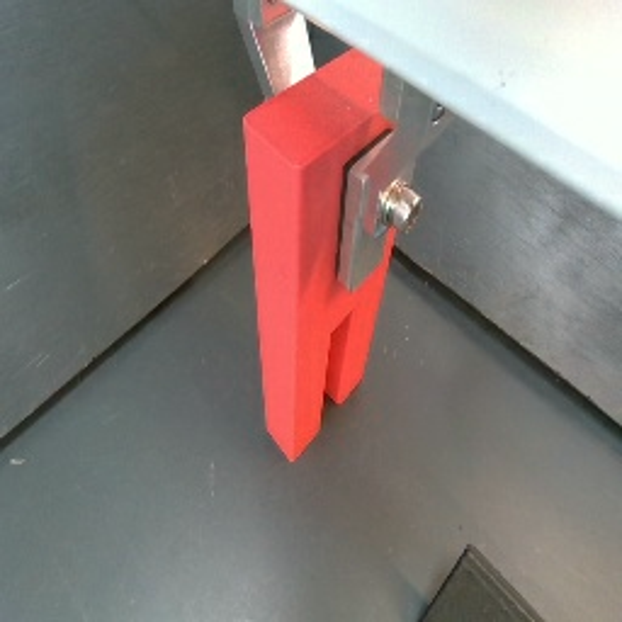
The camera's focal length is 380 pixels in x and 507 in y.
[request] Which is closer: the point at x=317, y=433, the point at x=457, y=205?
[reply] point at x=317, y=433
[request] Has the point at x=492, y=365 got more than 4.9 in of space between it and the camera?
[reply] Yes.
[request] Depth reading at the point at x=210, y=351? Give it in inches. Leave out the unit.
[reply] 9.8
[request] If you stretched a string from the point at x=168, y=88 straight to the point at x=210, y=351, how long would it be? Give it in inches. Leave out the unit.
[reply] 5.4
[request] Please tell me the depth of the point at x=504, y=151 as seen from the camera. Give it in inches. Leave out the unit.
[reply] 10.0
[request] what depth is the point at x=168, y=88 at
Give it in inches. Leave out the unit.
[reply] 10.1
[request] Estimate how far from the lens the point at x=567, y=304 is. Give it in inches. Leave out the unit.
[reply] 9.3
